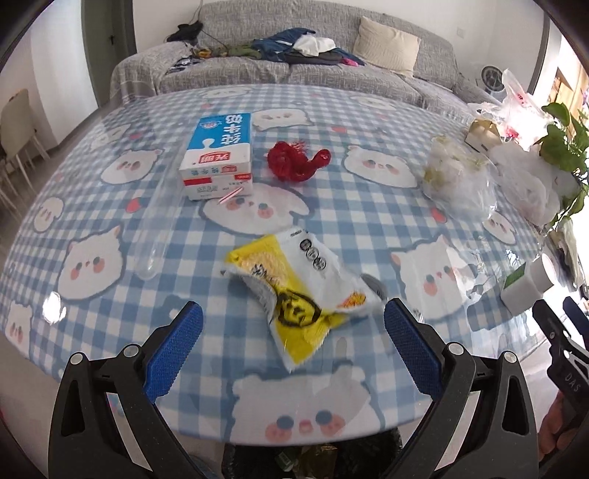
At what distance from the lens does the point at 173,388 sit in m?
0.113

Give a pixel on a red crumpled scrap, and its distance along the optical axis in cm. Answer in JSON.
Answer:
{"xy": [295, 161], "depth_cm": 20.9}

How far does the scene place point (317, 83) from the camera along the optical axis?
80.6cm

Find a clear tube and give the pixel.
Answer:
(156, 224)

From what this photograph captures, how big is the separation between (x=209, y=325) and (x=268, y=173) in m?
0.165

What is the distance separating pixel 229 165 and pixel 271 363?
157 mm

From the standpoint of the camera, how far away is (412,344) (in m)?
0.076

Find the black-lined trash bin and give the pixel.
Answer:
(309, 458)

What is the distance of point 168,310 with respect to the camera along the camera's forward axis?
0.476ft

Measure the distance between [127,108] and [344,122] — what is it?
53.3cm

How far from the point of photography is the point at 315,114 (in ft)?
1.116

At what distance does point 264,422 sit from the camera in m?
0.108

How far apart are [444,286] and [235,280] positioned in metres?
0.183

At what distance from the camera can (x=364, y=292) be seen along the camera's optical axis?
5.90 inches

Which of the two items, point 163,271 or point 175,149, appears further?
point 175,149

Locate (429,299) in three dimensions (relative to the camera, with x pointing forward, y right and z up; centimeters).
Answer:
(16.4, 11.7, -4.9)

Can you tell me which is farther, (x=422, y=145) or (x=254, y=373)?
(x=422, y=145)

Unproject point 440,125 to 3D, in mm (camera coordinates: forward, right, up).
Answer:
(416, 366, 288)

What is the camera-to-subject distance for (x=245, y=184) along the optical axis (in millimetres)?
200

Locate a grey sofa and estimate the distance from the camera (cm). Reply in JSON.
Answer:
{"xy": [295, 70], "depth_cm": 78.4}

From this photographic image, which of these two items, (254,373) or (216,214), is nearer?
(254,373)
